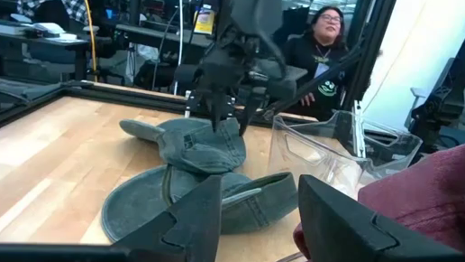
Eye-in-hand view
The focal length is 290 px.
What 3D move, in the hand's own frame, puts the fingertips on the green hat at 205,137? Left by 4.6 cm, down by 10.9 cm, forward by 35.0 cm
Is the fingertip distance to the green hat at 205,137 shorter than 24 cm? No
